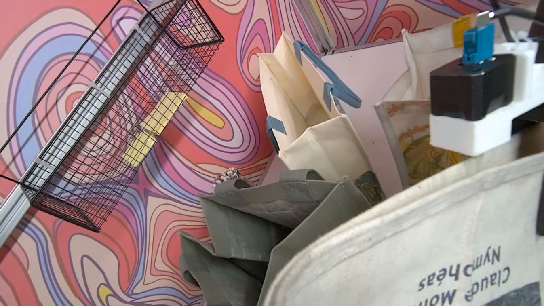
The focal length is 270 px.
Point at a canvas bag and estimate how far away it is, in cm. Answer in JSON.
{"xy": [311, 131], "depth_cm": 42.2}
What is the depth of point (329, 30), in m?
0.913
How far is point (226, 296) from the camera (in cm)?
35.1
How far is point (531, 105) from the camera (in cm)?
14.9
